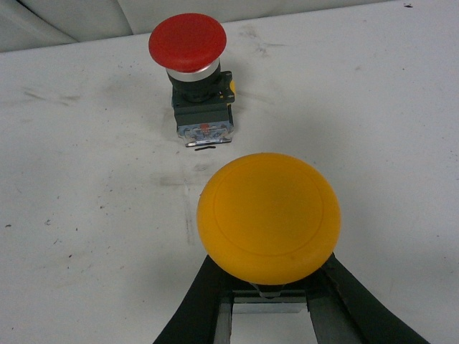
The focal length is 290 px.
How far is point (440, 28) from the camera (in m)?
0.237
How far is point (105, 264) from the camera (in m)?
0.164
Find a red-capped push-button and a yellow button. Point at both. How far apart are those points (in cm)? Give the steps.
Red-capped push-button: at (188, 41), depth ≈ 13.8 cm
Yellow button: at (268, 209), depth ≈ 7.0 cm
Difference in the image plane ≈ 7.9 cm
Depth difference = 13.8 − 7.0 = 6.8 cm
Distance = √(difference in the image plane² + depth difference²) = √(7.9² + 6.8²) = 10.4 cm
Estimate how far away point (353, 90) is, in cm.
21.2
